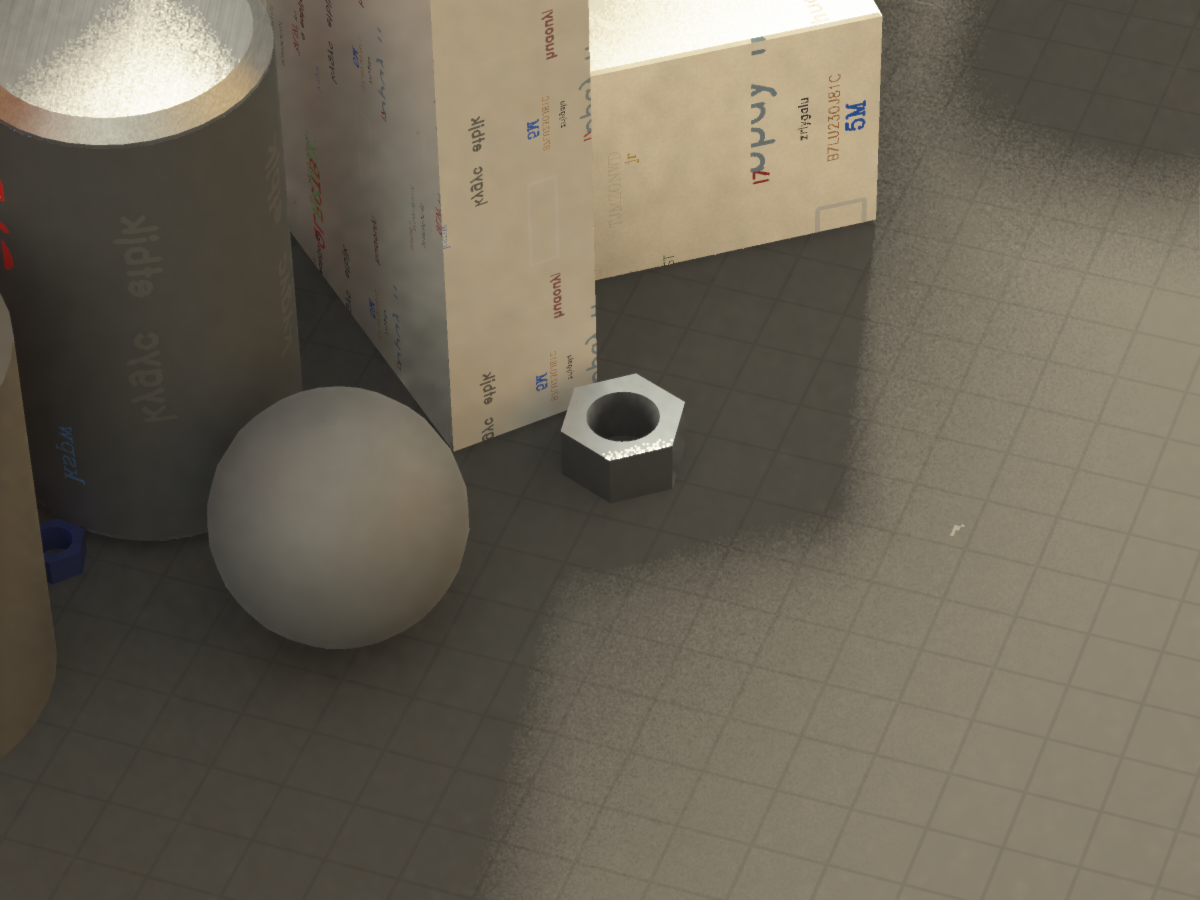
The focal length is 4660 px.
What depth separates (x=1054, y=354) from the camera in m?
1.09

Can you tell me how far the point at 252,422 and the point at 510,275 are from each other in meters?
0.07

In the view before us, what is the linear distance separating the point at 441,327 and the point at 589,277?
1.42 inches

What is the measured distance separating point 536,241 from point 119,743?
145 mm

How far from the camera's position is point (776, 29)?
1075 millimetres

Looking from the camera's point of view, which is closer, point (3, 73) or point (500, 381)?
point (3, 73)

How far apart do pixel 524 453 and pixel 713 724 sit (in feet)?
0.31

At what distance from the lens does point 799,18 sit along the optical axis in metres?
1.08

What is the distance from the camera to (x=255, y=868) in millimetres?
973

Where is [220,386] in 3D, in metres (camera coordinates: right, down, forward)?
(-0.083, -0.014, 1.015)

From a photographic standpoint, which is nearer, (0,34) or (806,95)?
(0,34)

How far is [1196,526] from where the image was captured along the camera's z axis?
1043 millimetres

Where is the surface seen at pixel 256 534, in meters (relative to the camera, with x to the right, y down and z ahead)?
(-0.073, 0.018, 0.986)

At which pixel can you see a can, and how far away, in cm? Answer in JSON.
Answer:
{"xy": [142, 249], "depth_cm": 98.2}

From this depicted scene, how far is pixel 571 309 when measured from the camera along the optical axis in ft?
3.46

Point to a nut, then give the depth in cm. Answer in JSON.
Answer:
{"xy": [66, 540], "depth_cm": 104.1}

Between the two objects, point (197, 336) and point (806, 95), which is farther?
point (806, 95)

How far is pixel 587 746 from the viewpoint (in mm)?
997

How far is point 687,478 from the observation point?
1057 millimetres
